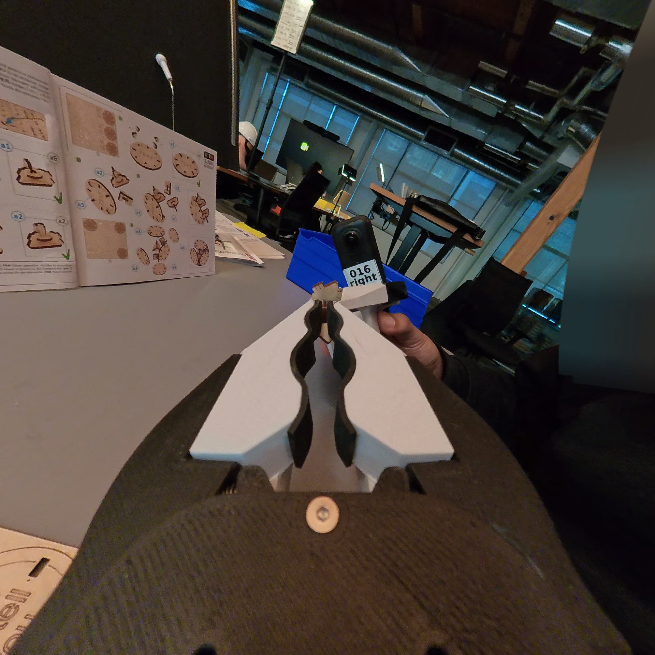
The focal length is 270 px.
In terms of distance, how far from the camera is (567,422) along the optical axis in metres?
0.26

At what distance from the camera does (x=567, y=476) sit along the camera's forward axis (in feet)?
0.72

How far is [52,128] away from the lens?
22.1cm

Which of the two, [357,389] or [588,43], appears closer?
[357,389]

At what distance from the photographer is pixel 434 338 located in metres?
2.62

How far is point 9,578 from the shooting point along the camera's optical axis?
0.11m

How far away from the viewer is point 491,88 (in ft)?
11.87

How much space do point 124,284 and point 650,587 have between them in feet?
1.55

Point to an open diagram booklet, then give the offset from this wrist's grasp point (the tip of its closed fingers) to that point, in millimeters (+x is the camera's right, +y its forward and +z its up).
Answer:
(106,198), offset (-215, 115, 111)

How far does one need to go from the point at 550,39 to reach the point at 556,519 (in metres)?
4.46

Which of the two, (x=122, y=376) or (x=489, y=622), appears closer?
(x=489, y=622)

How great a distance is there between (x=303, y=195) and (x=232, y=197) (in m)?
0.90

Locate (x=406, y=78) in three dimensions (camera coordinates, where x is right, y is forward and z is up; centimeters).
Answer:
(125.8, 435.9, 394.3)

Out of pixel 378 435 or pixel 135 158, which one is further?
pixel 135 158

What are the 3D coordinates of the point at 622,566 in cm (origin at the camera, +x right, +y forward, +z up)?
(18.0, 16.8, -14.6)

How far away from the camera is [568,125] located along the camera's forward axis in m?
2.96

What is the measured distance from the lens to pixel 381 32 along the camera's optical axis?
3.82 metres

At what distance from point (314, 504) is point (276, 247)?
0.76 metres
